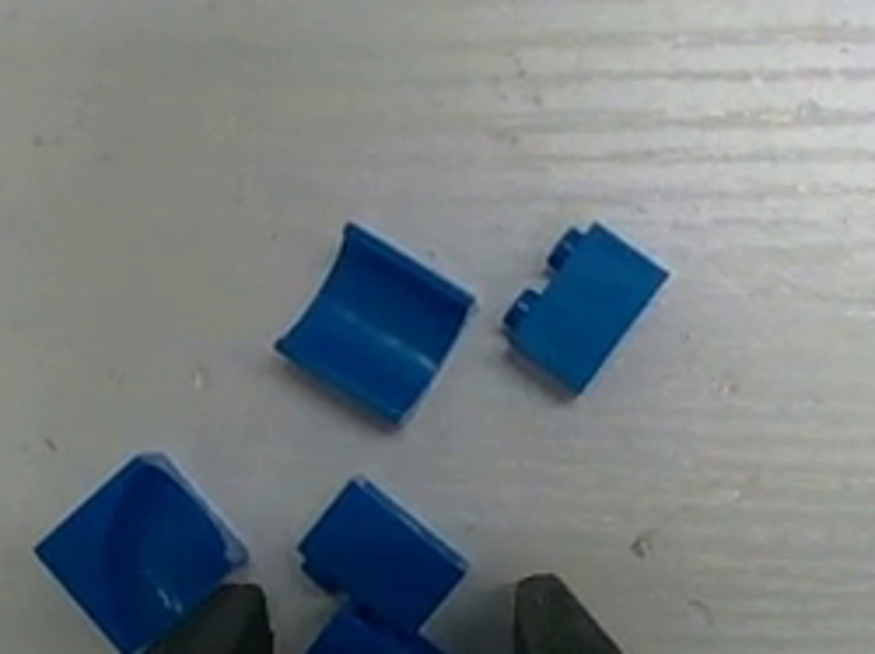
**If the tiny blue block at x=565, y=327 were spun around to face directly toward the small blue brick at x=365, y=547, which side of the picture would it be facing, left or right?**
left

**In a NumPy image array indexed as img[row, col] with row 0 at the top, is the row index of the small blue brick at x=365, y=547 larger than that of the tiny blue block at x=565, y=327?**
yes

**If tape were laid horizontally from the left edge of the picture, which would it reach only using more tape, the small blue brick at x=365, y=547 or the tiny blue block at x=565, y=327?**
the tiny blue block

